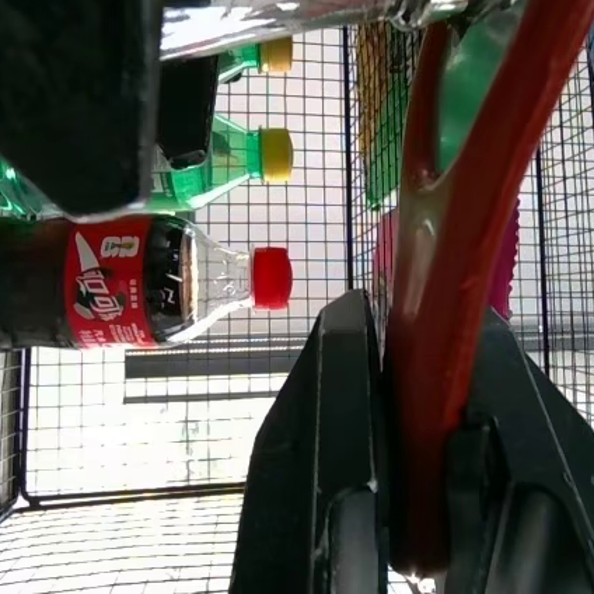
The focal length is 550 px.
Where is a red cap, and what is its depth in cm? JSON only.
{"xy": [271, 265], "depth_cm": 24.3}
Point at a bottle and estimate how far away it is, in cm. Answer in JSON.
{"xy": [3, 285], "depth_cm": 21.7}
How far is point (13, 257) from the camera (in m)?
0.218
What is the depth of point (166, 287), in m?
0.226
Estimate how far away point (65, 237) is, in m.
0.221
